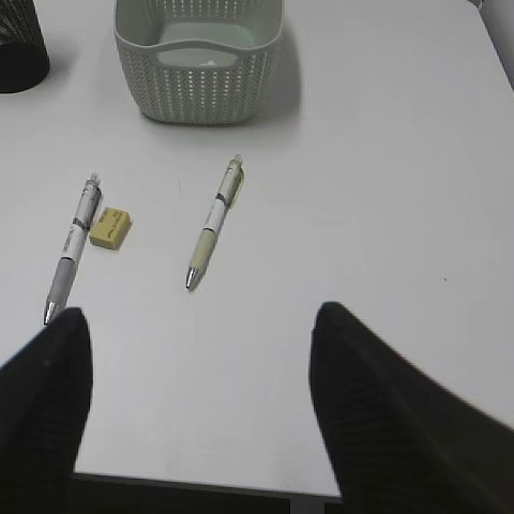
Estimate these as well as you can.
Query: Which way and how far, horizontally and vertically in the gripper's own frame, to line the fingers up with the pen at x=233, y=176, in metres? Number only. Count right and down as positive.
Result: [0.032, 0.065]
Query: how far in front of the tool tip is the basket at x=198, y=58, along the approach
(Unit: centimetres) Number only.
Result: 38.9
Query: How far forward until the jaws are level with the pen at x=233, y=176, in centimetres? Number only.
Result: 33.0
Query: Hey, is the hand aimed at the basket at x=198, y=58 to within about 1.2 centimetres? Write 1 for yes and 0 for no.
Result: 0
